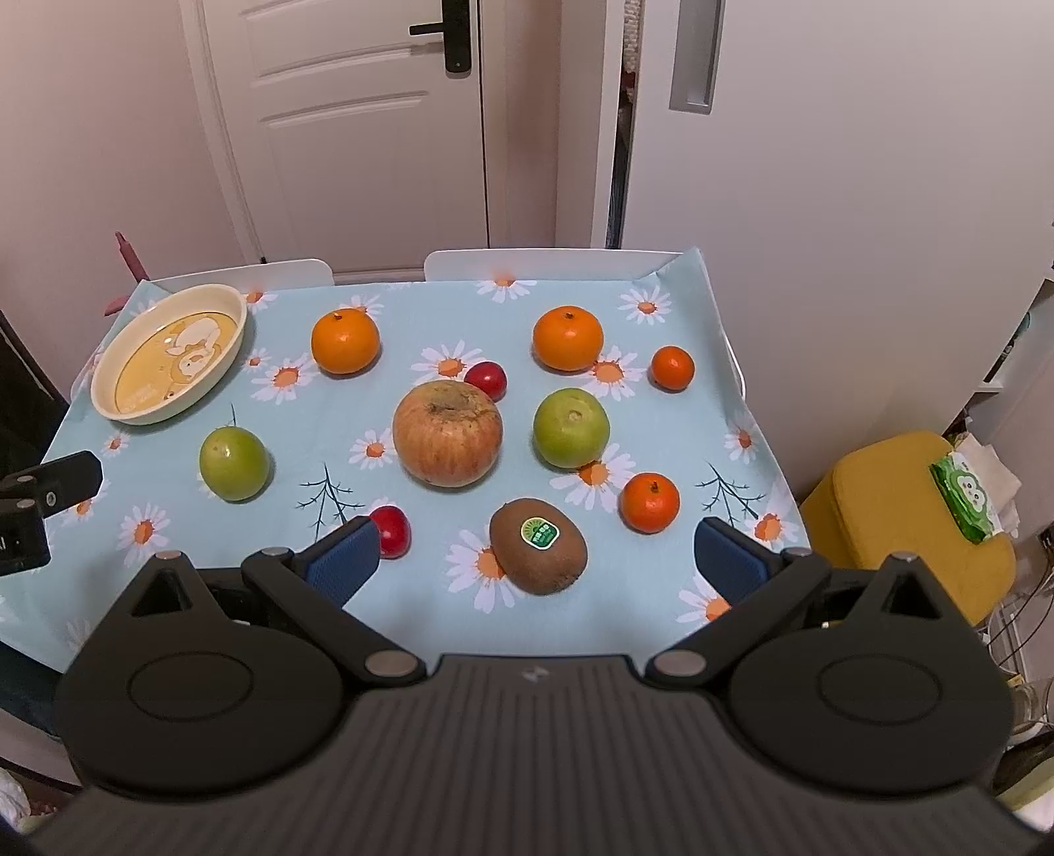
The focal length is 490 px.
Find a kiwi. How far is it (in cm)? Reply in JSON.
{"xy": [535, 542], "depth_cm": 26.8}
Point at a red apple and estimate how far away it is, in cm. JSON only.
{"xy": [389, 518], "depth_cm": 29.2}
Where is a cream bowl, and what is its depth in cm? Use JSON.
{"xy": [181, 363], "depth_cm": 41.2}
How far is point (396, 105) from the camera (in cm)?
107.0
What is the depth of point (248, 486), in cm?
30.4
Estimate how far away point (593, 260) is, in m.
0.479
